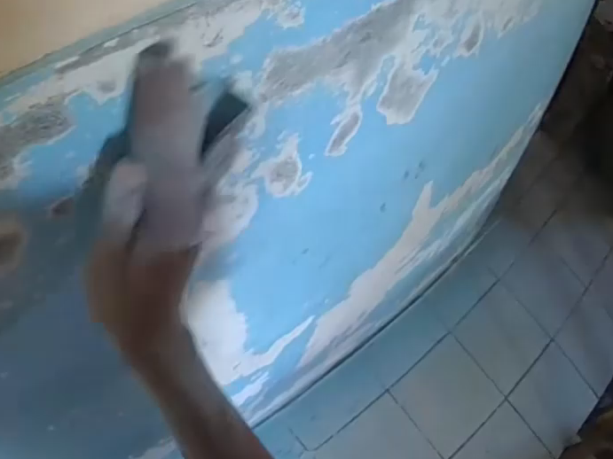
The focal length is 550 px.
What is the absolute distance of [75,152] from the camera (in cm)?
27.1

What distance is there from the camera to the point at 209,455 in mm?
355

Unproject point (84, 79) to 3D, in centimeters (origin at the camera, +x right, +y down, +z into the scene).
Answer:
(-10.6, -7.4, 24.4)

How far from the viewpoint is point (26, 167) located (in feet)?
0.832

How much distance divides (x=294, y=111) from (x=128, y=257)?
0.603 feet

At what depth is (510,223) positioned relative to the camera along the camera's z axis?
2.025 meters

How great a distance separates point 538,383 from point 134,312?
1.741 m

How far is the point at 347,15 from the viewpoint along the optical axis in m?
0.372

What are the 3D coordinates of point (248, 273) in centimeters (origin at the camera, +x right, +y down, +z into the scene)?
(-6.1, 4.6, 57.8)

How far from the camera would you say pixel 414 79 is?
540 millimetres

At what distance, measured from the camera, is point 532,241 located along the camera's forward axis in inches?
79.64

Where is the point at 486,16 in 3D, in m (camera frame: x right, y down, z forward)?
(0.227, -0.237, 0.589)

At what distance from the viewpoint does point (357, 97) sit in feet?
1.550

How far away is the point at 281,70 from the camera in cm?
35.9
